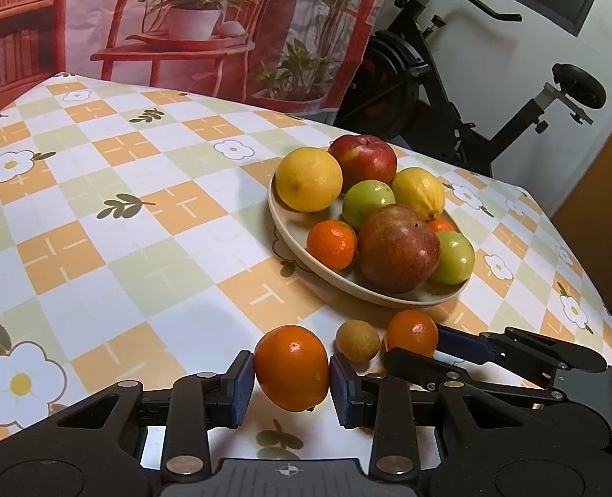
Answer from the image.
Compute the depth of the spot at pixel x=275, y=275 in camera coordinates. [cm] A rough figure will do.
26 cm
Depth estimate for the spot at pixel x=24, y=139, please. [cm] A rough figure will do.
28 cm
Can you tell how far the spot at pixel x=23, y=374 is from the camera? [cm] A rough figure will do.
15 cm
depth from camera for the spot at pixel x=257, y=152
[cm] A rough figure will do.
37 cm
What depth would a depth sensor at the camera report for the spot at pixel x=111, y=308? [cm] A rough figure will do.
20 cm
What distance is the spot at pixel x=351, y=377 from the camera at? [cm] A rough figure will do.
12 cm
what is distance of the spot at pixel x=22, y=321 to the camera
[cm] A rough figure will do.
17 cm
